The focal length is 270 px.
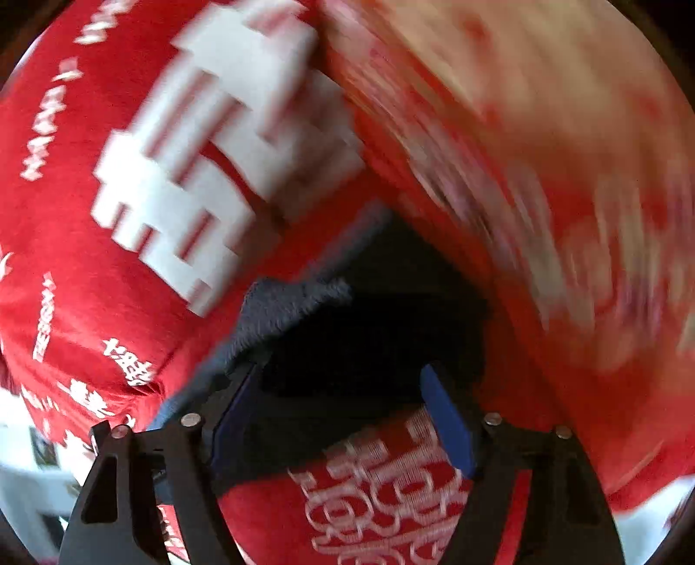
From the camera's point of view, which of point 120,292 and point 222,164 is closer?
point 222,164

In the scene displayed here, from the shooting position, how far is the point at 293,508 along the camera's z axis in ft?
0.730

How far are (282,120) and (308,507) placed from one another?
0.400m

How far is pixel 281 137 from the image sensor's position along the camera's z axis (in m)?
0.236

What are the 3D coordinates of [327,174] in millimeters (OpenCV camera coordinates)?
(-17, -153, 311)

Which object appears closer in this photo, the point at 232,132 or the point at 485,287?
the point at 485,287

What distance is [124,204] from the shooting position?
0.239 m

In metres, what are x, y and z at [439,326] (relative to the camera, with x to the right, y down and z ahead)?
(0.071, 0.022, 0.184)

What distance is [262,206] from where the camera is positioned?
0.278 metres

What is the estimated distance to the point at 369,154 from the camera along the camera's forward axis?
0.262 meters

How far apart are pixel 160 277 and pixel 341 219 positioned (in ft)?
0.849

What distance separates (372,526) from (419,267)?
0.778 ft

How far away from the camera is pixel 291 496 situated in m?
0.226

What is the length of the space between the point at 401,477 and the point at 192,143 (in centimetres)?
38.2

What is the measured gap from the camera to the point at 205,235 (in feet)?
0.954

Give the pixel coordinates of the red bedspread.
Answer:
(109, 304)

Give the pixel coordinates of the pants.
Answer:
(369, 339)

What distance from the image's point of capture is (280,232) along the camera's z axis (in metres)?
0.338

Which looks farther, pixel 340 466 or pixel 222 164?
pixel 222 164
